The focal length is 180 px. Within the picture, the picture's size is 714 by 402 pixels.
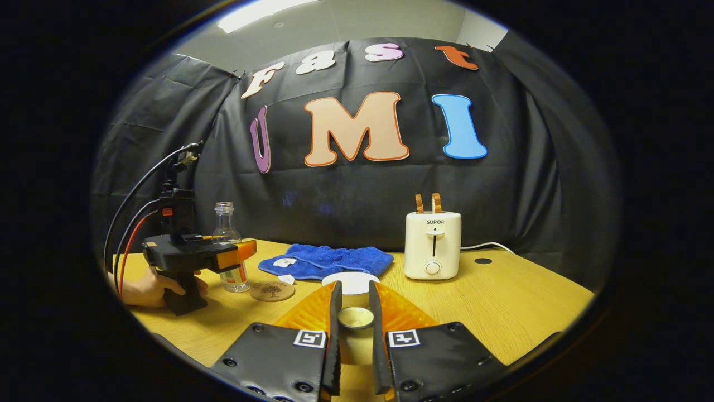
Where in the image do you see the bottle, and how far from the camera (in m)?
[225,223], 0.272 m

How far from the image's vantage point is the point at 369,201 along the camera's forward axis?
620 millimetres

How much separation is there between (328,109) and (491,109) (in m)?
0.664

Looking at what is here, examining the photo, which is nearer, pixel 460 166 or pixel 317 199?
pixel 460 166

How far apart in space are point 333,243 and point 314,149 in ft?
1.377

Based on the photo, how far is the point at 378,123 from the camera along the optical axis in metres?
0.571

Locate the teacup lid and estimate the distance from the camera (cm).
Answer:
(356, 317), 9.7 cm

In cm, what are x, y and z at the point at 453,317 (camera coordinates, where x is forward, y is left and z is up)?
(19.6, -15.2, -20.1)

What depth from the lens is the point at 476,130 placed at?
0.481 m

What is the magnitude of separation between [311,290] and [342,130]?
583 millimetres

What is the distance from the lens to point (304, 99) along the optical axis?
0.638 m

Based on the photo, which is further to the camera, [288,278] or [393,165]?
[393,165]

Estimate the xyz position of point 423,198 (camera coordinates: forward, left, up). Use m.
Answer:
(0.572, -0.224, 0.028)

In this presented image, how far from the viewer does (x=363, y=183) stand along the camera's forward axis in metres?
0.616

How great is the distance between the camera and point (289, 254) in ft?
1.759

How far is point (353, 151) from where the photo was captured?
0.600 meters

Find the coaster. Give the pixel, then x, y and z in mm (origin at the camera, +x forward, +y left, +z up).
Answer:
(271,291), at (293, 175, -199)

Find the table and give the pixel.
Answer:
(502, 301)

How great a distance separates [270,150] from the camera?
0.661m

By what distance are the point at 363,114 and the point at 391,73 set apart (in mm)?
283

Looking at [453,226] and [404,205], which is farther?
[404,205]
